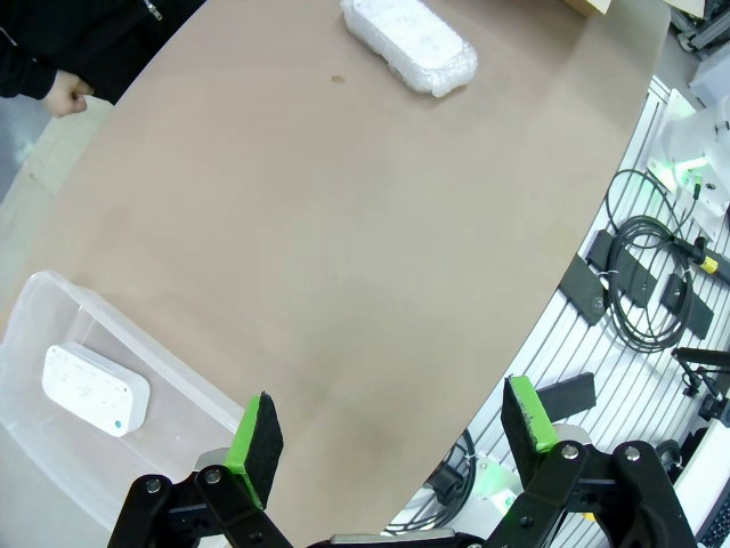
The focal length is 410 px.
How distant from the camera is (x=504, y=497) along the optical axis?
0.564m

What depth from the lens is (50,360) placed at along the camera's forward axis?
0.383 meters

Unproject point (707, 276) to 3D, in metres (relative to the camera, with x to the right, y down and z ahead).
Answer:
(0.689, -0.005, 0.624)

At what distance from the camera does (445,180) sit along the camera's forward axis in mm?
462

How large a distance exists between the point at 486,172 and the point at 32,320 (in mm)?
554

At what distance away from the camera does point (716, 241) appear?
0.622m

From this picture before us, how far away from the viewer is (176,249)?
445mm

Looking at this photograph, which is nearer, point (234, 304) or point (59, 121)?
point (234, 304)

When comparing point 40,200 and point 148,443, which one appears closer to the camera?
point 148,443

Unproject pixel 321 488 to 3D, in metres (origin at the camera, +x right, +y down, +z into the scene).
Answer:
(-0.051, 0.245, 0.441)

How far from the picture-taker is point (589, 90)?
0.476 meters

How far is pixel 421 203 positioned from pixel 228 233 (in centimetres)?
22.1

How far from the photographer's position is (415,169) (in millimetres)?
461

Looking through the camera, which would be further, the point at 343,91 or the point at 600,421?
the point at 600,421

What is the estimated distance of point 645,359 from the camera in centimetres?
61.8

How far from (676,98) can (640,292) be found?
0.436m

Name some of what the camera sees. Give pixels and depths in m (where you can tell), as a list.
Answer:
- bare table (343, 228): 0.455 m
- bin (138, 336)

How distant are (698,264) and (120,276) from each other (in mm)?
936
